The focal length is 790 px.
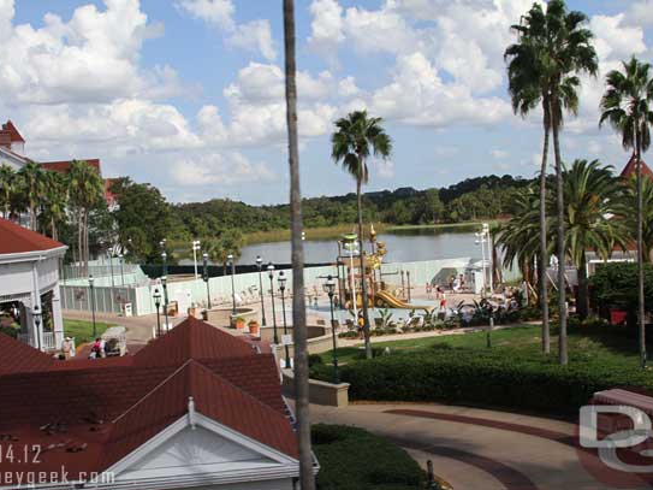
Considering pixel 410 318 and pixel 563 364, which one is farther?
pixel 410 318

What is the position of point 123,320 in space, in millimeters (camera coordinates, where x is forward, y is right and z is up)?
(56037, -14432, -5381)

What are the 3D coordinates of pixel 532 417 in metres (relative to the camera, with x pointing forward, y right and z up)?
(24.85, 6.45, -5.39)

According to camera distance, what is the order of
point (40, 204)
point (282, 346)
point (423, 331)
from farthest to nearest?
1. point (40, 204)
2. point (423, 331)
3. point (282, 346)

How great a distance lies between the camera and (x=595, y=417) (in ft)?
72.7

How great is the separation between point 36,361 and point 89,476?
676 centimetres

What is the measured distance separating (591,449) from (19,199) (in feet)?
186

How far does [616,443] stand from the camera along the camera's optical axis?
1965 centimetres

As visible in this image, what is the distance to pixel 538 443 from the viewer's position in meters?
21.6

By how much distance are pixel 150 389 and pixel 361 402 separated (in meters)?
14.6

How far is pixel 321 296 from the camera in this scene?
67.2 meters

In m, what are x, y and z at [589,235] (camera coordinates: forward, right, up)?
(40.46, 13.43, 0.49)

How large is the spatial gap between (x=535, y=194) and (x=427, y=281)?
28.3 m

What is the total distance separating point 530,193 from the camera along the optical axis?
47.5m

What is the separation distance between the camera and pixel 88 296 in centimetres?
6278

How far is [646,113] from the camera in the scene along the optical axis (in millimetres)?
29554

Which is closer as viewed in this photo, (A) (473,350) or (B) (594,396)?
(B) (594,396)

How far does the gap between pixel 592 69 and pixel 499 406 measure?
12.2m

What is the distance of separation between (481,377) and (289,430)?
13855mm

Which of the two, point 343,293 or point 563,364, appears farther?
point 343,293

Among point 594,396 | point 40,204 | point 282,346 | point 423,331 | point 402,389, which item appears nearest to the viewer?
point 594,396

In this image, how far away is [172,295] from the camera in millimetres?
61683

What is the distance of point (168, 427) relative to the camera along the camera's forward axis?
41.3ft
